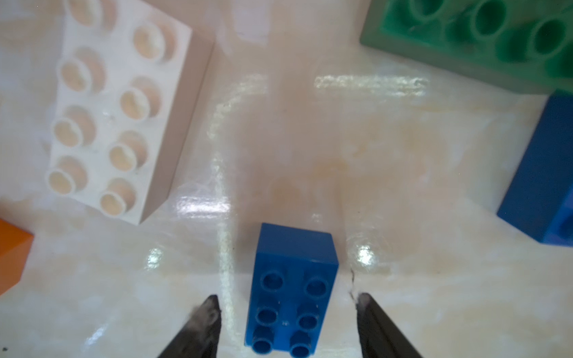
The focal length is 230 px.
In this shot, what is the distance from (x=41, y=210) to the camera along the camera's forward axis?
101mm

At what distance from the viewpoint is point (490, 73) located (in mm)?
72

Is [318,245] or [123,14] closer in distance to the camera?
[123,14]

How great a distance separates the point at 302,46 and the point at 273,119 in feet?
0.08

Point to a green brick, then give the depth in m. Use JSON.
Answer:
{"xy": [509, 31], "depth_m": 0.064}

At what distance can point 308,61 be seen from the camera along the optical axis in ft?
0.27

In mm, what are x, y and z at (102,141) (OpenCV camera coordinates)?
(-58, -11, 72)

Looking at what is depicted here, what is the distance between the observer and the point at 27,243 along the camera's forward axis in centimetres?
10.2

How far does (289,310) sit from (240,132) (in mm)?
66

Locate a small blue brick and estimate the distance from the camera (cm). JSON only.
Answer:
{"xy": [292, 291], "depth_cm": 8.3}

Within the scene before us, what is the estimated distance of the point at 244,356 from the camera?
12.9cm

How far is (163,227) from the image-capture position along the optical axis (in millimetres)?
103

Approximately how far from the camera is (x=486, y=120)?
8.9 cm

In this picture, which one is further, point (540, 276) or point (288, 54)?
point (540, 276)

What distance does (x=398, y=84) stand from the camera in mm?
85

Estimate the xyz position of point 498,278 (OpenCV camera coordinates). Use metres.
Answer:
(0.103, 0.046, 0.112)

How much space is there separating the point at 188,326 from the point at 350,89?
0.10 meters

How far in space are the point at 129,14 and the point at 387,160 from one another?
0.10 meters

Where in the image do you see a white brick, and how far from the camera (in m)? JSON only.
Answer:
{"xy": [117, 101], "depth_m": 0.066}

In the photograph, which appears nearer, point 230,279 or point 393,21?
point 393,21
